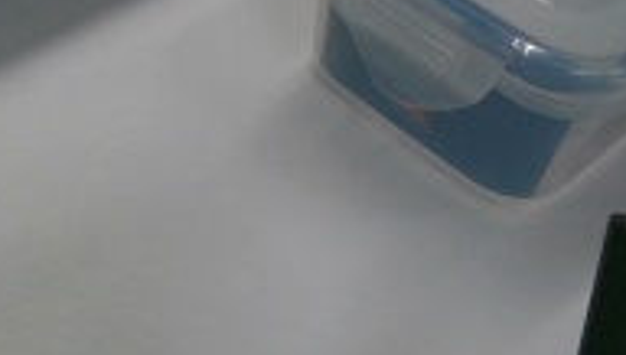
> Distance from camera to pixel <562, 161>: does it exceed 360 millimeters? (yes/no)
No
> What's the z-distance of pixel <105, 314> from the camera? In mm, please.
159
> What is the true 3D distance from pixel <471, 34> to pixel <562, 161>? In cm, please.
4.3
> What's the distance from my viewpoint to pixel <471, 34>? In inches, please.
6.4
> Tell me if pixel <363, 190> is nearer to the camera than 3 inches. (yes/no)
No
